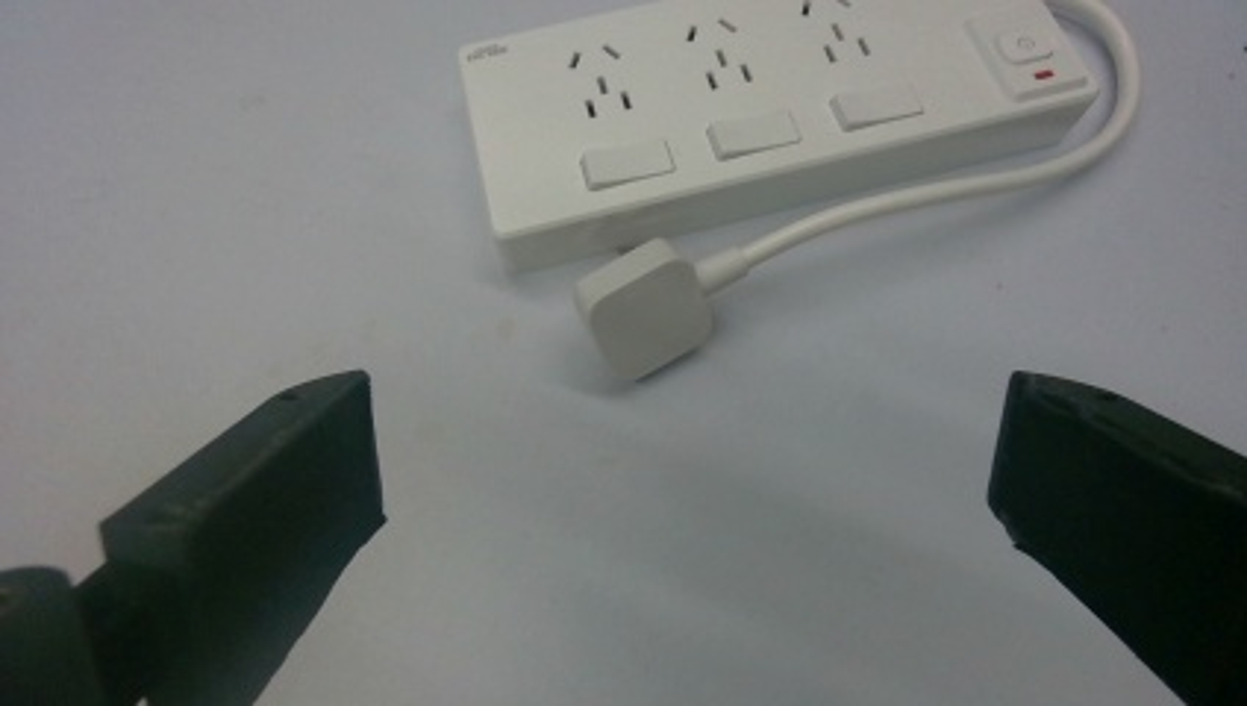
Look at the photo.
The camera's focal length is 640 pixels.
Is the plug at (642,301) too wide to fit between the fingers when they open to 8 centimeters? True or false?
false

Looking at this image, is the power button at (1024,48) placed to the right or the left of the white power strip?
right

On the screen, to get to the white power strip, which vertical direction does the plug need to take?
up

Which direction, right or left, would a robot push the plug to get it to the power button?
right

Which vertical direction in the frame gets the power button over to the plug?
down

